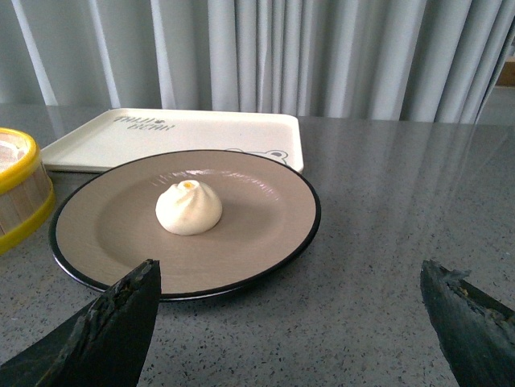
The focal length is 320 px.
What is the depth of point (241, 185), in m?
0.347
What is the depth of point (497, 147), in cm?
54.8
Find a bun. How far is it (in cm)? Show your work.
Position in the image: (188, 207)
Opposite edges: (158, 219), (218, 197)
Span in pixels = √((218 − 158)² + (219 − 197)²) = 64 px
Physical span ≈ 5.6 cm
Depth = focal length × physical span / span in pixels = 320 × 5.6 / 64 = 28.0 cm
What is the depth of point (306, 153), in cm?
51.3
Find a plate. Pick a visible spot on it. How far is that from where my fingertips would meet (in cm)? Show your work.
Where the fingertips would meet: at (282, 269), depth ≈ 10.0 cm
Plate: at (265, 218), depth ≈ 30.0 cm
Ahead = object depth − fingertip depth = 30.0 − 10.0 = 20.0 cm
Right of the fingertips ≈ -0.1 cm
Down from the fingertips ≈ -0.3 cm
Total distance = √(ahead² + right² + down²) = √(20.0² + (-0.1)² + (-0.3)²) = 20.0 cm
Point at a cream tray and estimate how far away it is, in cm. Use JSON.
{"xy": [200, 133], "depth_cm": 58.4}
